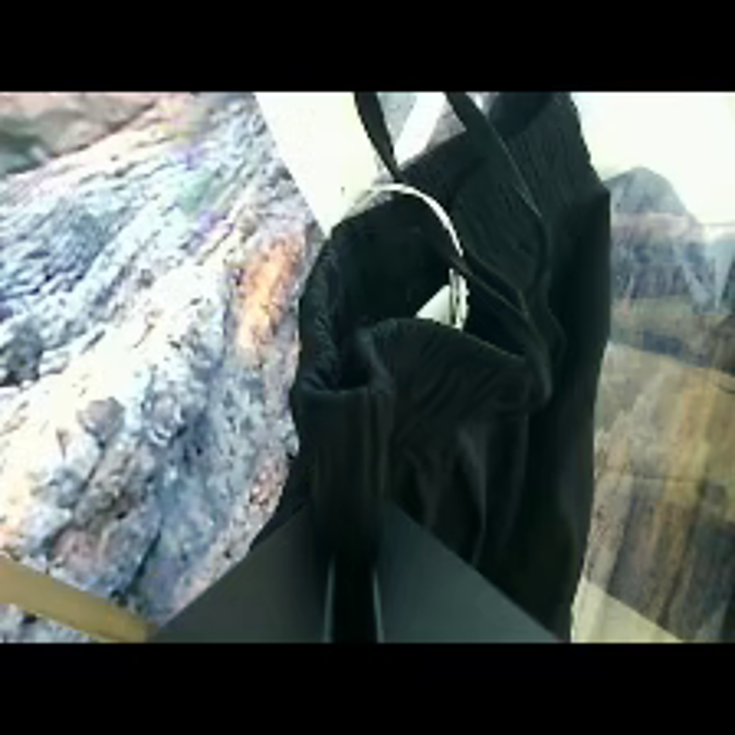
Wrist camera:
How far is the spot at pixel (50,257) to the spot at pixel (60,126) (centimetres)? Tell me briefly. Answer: About 3.6 cm, straight-line.
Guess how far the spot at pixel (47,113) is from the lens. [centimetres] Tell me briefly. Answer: Its depth is about 20.9 cm.
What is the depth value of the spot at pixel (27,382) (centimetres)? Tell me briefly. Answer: I'd estimate 20.9 cm.
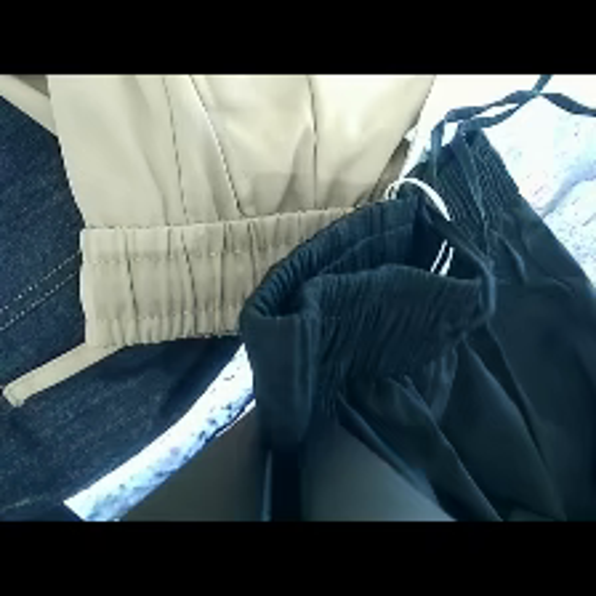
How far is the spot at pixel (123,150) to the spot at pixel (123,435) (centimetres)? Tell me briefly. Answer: About 13.8 cm, straight-line.
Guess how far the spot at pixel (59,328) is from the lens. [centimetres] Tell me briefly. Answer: Its depth is about 29.9 cm.
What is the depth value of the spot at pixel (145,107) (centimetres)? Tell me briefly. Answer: I'd estimate 27.2 cm.
